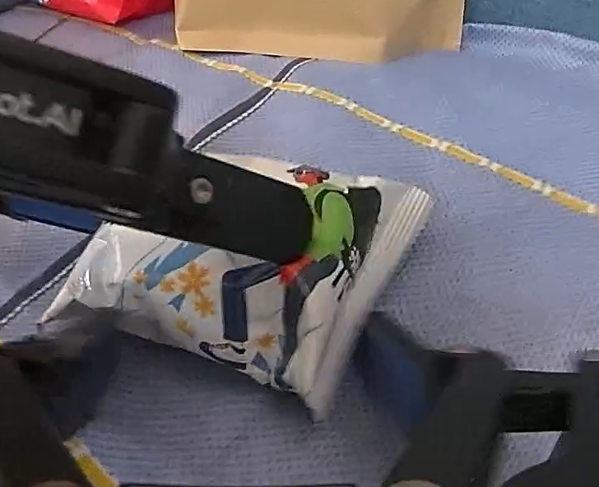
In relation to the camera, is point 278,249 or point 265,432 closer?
point 278,249

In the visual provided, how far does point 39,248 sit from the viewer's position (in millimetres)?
195

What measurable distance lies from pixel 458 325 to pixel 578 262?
0.044m

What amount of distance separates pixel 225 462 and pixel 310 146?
0.120 m

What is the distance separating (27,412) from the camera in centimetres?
7.3

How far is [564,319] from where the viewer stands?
159 mm

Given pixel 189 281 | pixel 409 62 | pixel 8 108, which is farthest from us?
pixel 409 62

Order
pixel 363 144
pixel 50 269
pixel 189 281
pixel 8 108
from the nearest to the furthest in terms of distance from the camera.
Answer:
pixel 8 108 → pixel 189 281 → pixel 50 269 → pixel 363 144

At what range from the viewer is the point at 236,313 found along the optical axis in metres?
0.141

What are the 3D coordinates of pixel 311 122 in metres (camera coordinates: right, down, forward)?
(0.005, -0.045, 0.231)

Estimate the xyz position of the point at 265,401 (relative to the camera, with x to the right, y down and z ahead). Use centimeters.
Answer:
(-0.8, 4.1, 15.4)

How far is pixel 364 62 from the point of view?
26.0 centimetres

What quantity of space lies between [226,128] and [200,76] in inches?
1.83

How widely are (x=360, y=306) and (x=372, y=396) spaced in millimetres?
24

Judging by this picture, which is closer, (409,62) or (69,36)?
(409,62)

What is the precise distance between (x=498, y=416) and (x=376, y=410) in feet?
0.237

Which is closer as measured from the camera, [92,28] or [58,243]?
[58,243]

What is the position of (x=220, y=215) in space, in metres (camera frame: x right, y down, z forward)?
(-0.014, -0.005, 0.107)

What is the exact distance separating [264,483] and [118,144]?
0.089 metres

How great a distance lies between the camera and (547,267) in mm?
171

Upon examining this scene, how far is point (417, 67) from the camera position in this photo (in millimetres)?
254

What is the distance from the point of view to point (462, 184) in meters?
0.198

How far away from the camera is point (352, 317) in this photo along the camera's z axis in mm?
143
